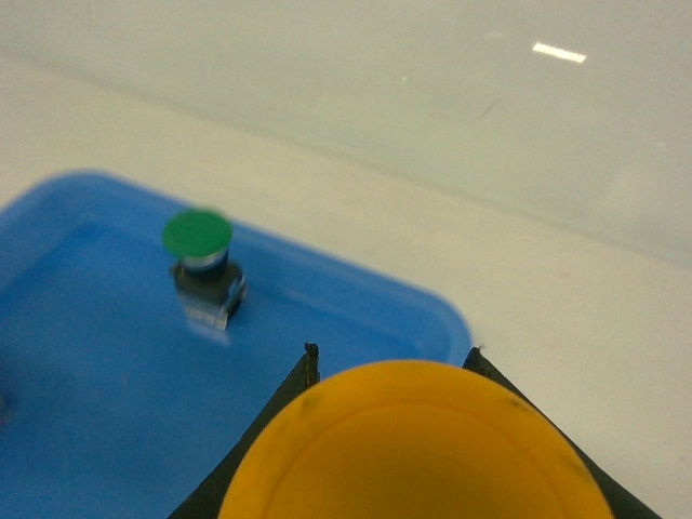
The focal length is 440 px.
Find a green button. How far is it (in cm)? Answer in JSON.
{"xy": [196, 233], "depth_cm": 23.5}
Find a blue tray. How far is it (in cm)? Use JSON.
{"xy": [125, 397], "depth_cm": 24.8}
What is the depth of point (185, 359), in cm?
26.4
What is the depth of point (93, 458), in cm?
22.6
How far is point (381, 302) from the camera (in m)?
0.29
